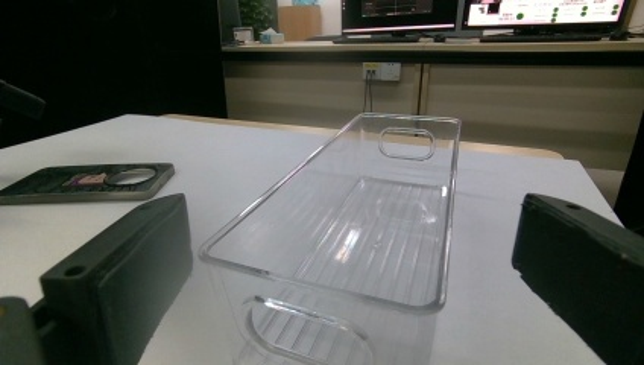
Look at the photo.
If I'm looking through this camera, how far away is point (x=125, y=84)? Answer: 154.7 cm
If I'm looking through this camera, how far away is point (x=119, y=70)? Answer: 152.9 cm
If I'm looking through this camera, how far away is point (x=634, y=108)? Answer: 125.9 cm
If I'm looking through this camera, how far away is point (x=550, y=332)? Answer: 18.6 cm
